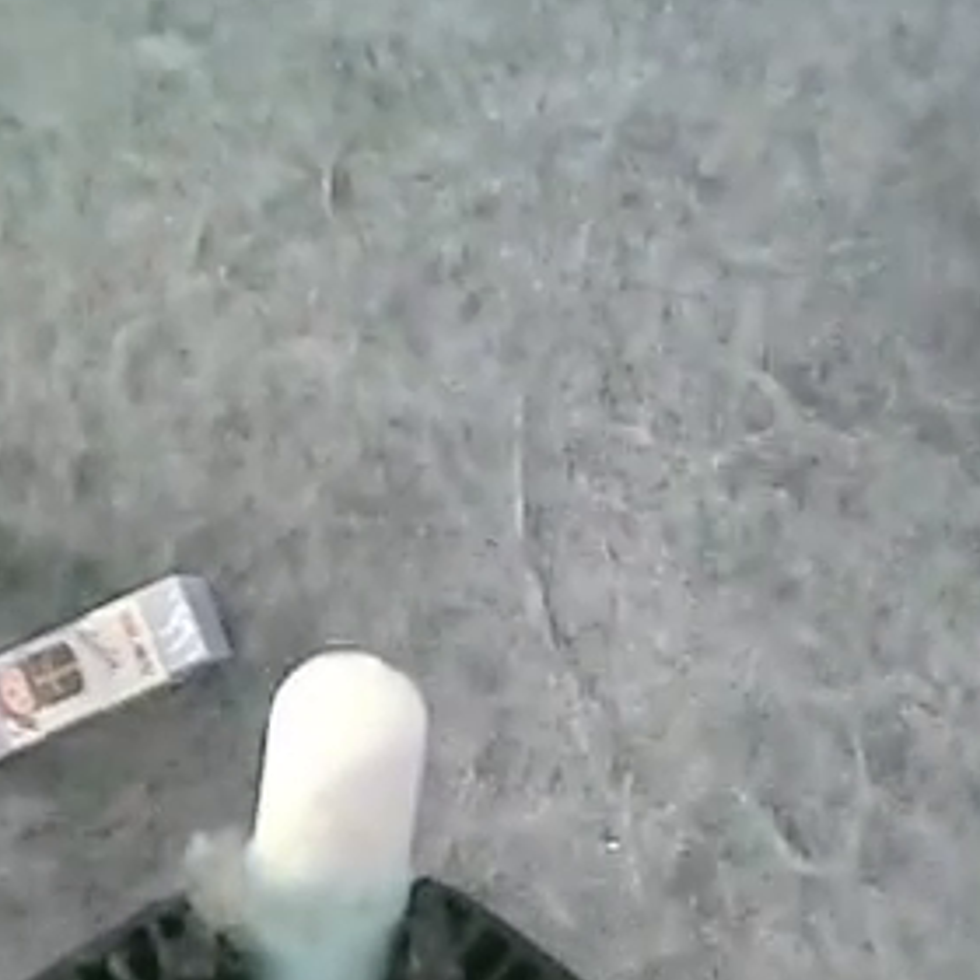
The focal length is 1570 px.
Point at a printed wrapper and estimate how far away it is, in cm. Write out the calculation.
Location: (68, 673)
Edge pixels: (46, 633), (85, 719)
Size in the image = √((85 − 46)² + (719 − 633)²) = 94 px
True size ≈ 1.8 cm
Distance from the camera = focal length × true size / size in the image = 1570 × 1.8 / 94 = 30.1 cm
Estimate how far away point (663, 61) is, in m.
0.283
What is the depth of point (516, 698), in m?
0.285
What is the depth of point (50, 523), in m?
0.310
